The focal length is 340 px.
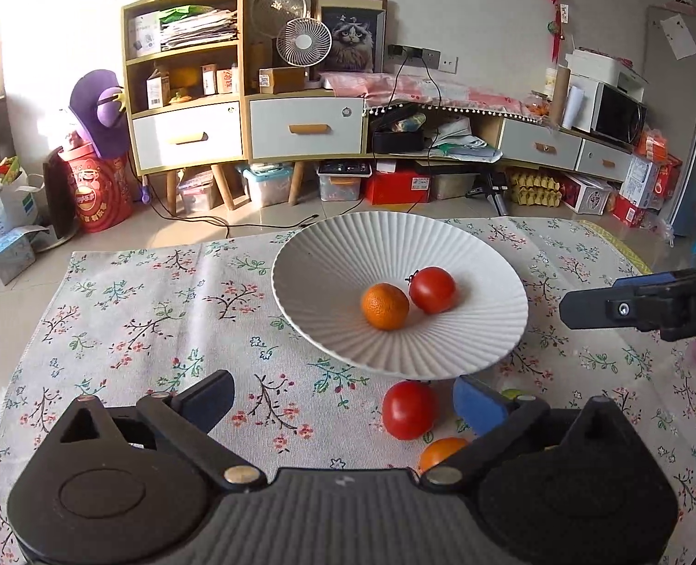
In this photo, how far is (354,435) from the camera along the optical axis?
0.201m

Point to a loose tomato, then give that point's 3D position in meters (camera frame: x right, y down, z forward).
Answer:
(408,415), at (0.036, 0.078, 0.189)

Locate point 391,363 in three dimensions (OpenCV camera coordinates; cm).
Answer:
(2.7, 4.9, 20.4)

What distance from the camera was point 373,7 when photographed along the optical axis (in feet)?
3.139

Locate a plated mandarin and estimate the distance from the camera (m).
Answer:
(384, 306), 0.249 m

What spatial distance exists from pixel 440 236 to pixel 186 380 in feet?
0.868

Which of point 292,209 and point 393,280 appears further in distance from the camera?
point 292,209

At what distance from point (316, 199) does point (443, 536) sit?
1230mm

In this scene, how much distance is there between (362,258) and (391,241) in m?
0.038

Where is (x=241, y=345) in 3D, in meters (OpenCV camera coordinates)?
(-0.080, 0.047, 0.247)

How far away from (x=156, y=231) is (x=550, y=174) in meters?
1.639

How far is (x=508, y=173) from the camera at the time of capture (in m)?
1.273

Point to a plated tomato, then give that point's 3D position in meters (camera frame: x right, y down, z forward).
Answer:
[433,289], at (0.068, 0.005, 0.269)

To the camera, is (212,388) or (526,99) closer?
(212,388)

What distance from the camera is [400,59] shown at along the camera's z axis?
1.104m

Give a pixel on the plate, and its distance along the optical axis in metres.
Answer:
(336, 258), 0.311 metres

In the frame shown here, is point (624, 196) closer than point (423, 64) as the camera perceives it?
No

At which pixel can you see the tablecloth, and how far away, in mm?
[147,322], 259 mm

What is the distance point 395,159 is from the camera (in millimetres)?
1165

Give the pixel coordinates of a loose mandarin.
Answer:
(440, 453)

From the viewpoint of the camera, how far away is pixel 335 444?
19.5 centimetres

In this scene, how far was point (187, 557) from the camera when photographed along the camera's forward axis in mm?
34

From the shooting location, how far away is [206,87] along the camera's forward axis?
946 millimetres
